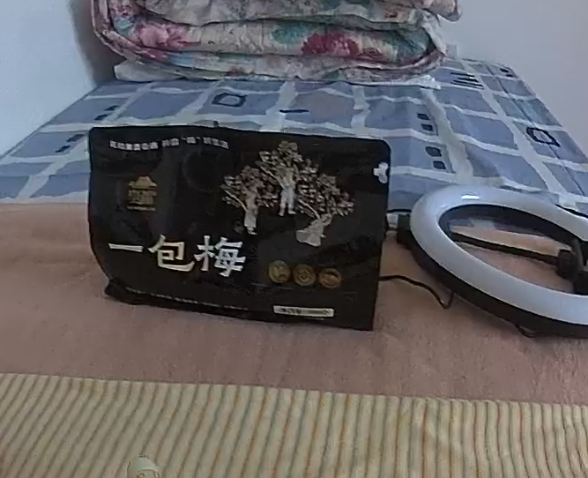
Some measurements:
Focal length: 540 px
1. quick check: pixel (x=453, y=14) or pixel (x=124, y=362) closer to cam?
pixel (x=124, y=362)
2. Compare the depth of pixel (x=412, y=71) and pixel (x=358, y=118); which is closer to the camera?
pixel (x=358, y=118)
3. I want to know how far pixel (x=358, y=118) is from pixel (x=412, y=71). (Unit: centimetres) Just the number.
27.9
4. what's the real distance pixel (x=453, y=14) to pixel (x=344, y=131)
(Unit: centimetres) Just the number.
42.1
